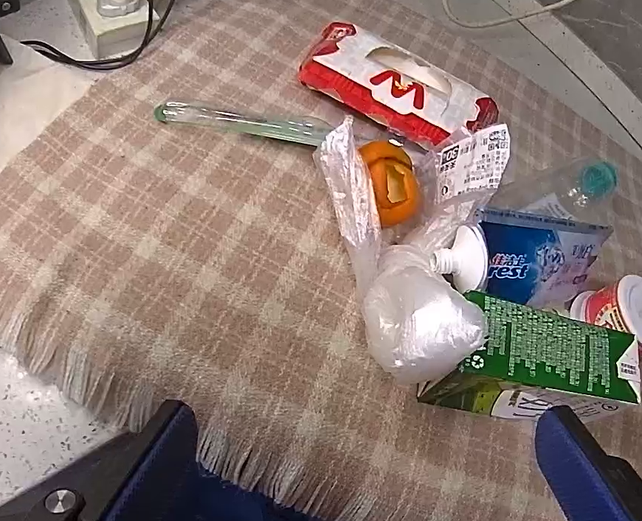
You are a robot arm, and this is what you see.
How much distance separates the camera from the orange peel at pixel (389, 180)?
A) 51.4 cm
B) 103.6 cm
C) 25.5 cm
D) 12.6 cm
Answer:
C
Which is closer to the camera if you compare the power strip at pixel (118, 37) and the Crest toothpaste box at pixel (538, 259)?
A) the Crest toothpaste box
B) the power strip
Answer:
A
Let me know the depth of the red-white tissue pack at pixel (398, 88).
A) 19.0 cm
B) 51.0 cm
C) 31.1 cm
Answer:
C
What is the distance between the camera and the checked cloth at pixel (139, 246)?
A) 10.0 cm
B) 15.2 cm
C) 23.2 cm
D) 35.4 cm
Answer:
C
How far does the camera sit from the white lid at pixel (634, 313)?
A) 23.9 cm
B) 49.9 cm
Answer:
A
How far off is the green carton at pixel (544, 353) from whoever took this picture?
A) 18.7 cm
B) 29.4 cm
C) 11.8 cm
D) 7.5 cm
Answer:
A
